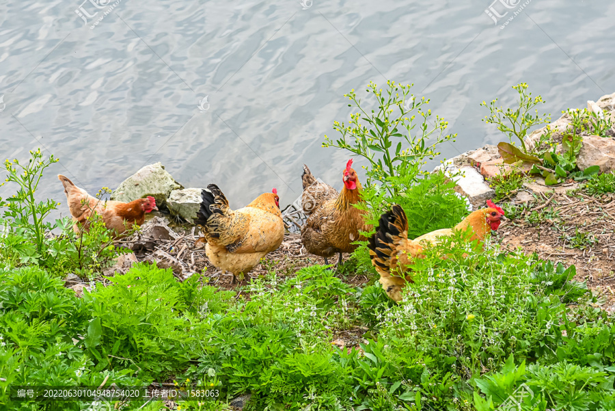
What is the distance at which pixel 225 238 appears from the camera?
201 inches

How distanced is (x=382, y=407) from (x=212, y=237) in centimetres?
305

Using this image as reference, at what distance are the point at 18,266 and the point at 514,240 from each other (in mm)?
4672

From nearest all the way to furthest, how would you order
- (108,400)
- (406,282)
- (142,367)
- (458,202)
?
(108,400) < (142,367) < (406,282) < (458,202)

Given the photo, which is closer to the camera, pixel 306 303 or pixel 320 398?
pixel 320 398

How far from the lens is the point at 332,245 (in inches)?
201

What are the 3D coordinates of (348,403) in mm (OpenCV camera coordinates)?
(207, 1007, 2496)

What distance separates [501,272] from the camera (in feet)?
9.60

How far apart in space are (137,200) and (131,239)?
49 cm

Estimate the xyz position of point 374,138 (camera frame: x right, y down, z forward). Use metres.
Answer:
(0.64, -0.64, 4.64)

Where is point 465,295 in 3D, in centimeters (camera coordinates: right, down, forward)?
(88, 50, 272)

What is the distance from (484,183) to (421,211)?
2.00 meters

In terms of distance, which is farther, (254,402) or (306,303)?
(306,303)

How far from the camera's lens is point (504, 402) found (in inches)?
80.6

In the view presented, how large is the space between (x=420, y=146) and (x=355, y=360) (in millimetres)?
2587

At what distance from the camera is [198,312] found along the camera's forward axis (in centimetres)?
316

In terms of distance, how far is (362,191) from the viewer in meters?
4.50

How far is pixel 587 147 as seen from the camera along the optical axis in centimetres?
539

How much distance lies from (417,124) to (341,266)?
11.3 ft

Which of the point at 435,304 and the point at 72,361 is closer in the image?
the point at 72,361

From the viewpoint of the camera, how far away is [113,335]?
2.54 metres

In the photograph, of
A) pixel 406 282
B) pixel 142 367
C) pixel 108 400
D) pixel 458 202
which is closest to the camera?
pixel 108 400

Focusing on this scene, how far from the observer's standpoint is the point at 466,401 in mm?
2258
